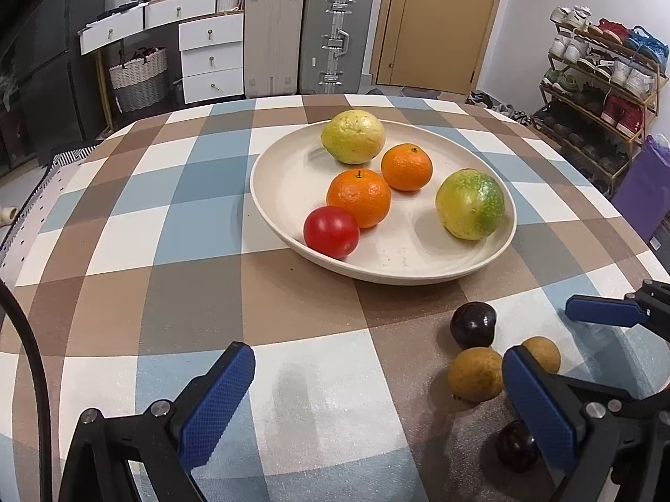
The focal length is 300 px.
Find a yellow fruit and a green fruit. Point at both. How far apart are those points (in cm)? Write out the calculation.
Yellow fruit: pixel (353, 136), depth ≈ 24.0 cm
Green fruit: pixel (471, 204), depth ≈ 19.3 cm
Gap in the image plane ≈ 10.8 cm
Depth gap = 24.0 − 19.3 = 4.7 cm
Straight-line distance = √(gap in the image plane² + depth gap²) = √(10.8² + 4.7²) = 11.8 cm
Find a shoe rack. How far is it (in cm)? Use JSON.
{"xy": [604, 87], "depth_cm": 110.8}
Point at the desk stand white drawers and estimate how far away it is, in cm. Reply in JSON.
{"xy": [210, 61], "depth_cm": 113.5}
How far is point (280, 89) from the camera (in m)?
1.395
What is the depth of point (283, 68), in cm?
130.8
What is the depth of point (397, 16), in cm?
162.3
